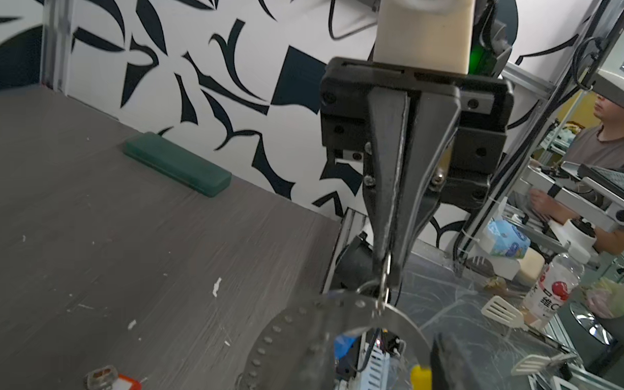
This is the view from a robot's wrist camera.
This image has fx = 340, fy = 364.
distance from camera to the spot at (x=338, y=123)?
A) 0.35 m B) 0.10 m C) 0.05 m D) 0.19 m

D

Tell me the distance from the viewpoint to the spot at (x=151, y=59).
A) 1.47 m B) 0.83 m C) 0.26 m D) 0.47 m

B

the depth at the spot at (x=220, y=226)?
A) 0.68 m B) 0.41 m

A

Range to the spot at (x=212, y=152)?
A) 1.85 m B) 0.89 m C) 0.21 m D) 0.43 m

B

